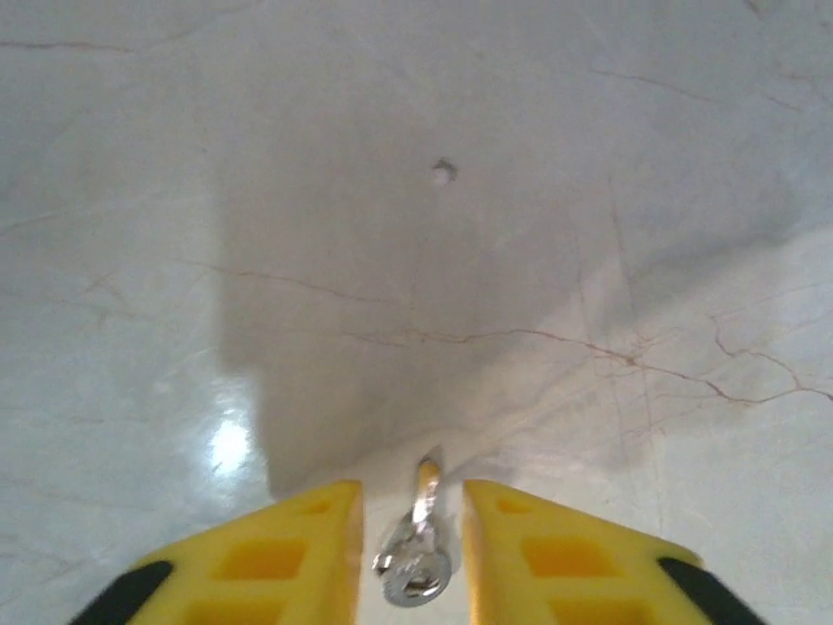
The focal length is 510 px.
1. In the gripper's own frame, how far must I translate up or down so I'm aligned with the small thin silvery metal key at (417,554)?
Down: 2.4 cm
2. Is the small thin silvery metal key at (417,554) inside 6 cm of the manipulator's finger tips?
Yep
